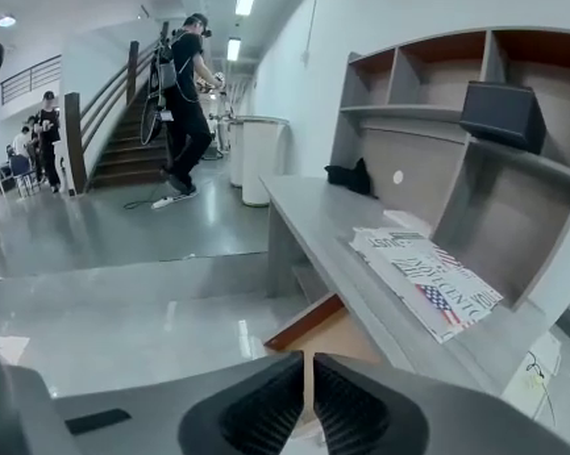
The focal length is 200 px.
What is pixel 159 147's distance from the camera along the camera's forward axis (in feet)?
9.263

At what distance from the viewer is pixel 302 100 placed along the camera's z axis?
1.639 m

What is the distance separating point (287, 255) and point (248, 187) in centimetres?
98.9

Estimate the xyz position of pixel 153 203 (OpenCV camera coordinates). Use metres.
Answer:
(-1.291, -0.267, 1.820)

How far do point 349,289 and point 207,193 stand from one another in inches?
85.39

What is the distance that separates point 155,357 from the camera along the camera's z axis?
776 millimetres

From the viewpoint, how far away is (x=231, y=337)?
3.068 ft

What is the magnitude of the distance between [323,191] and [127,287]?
119.0cm

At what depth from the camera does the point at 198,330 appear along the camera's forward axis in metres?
0.950

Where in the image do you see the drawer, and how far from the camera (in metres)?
(327,320), 0.386 metres

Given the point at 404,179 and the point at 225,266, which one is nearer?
the point at 404,179

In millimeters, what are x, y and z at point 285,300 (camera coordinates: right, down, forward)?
(-6, 465, 1208)

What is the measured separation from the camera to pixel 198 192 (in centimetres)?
218.6

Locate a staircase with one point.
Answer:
(134,125)

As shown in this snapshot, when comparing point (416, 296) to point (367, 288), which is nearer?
point (416, 296)

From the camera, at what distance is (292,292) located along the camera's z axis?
1241mm

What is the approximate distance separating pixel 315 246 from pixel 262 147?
1.541 meters

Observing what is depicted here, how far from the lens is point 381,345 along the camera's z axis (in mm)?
182

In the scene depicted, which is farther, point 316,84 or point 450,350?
point 316,84
